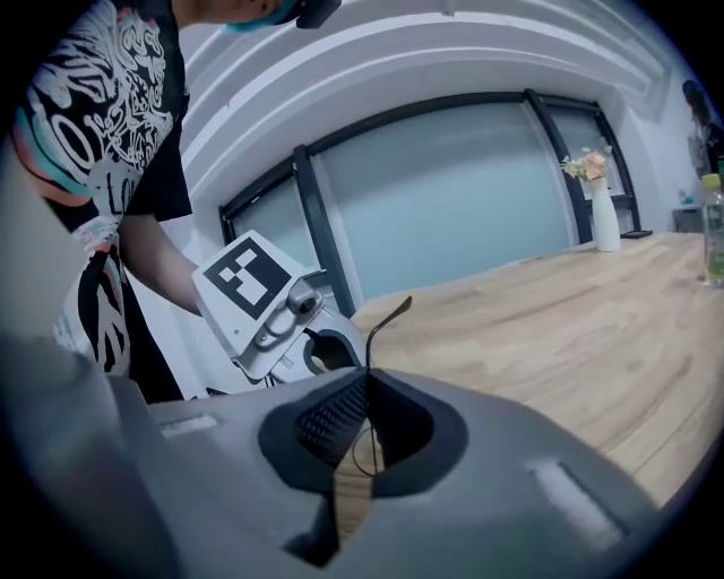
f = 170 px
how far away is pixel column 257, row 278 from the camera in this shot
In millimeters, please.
around 145 millimeters
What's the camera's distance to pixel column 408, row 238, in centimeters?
around 93.5 centimeters
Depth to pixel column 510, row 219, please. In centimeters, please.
around 77.9 centimeters
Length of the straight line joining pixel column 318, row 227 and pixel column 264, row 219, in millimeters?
around 529 millimeters
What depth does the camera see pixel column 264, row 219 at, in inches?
around 43.8 inches
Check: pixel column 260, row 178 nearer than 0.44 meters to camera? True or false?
false
